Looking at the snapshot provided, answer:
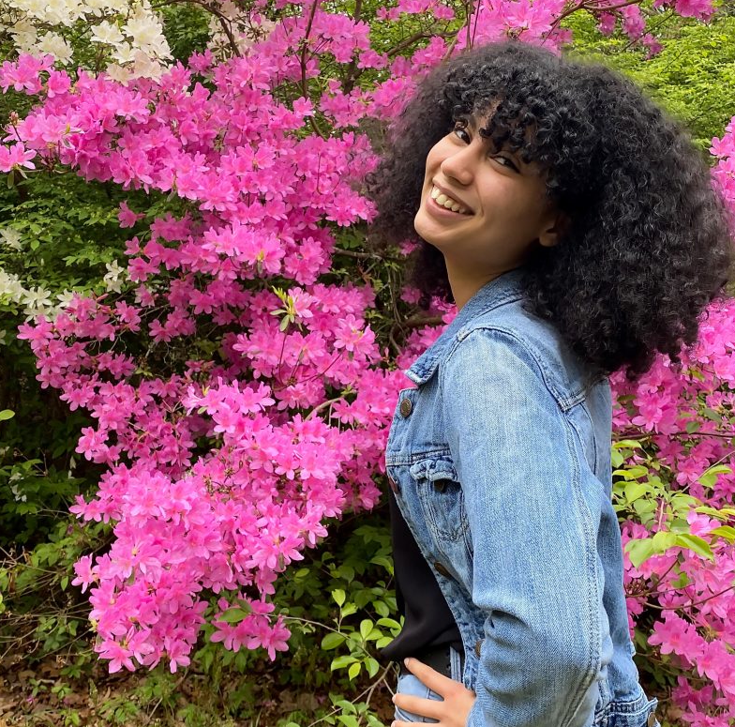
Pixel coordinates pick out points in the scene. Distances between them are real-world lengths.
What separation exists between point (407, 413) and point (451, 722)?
0.43 metres

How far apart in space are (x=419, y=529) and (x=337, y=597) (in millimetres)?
982

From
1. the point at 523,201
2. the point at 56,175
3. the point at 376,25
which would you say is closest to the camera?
the point at 523,201

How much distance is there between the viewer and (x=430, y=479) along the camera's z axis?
979 millimetres

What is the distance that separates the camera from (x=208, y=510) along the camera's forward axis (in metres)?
1.68

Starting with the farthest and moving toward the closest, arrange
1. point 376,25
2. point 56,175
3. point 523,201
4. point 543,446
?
point 376,25 > point 56,175 > point 523,201 > point 543,446

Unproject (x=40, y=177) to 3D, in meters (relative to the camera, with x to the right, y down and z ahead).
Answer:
(-1.15, -0.66, 2.43)

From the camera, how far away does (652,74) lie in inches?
168

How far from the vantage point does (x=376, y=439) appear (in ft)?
6.82

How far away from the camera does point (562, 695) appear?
79 centimetres

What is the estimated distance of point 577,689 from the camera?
0.80 meters

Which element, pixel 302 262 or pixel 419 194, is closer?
pixel 419 194

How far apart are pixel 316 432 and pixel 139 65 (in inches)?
49.1

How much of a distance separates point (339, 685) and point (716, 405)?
1.70 m

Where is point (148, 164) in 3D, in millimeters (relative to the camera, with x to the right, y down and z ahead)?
(-663, -602, 2093)

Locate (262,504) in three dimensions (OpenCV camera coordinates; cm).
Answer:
(-25, 34, 171)

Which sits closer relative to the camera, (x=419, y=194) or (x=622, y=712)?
(x=622, y=712)

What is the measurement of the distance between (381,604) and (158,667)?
43.0 inches

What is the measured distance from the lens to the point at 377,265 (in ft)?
8.91

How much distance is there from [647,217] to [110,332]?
6.25ft

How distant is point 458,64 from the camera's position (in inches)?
50.2

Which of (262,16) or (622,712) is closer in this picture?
(622,712)

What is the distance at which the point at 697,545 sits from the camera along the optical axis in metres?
1.35
